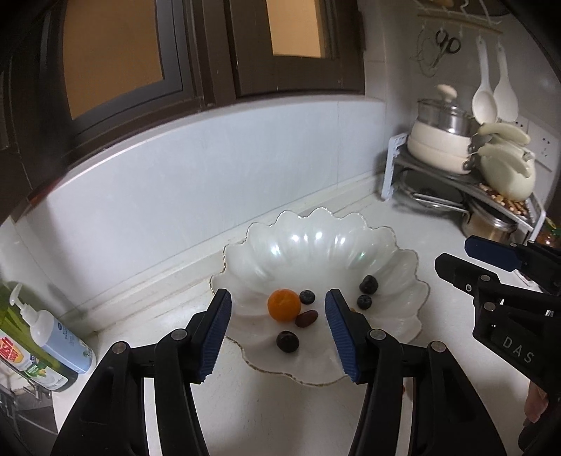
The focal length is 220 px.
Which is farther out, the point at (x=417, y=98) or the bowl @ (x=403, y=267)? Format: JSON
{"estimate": "point at (x=417, y=98)"}
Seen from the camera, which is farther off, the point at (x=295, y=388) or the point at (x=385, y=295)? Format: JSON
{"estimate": "point at (x=385, y=295)"}
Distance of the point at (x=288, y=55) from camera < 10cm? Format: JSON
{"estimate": false}
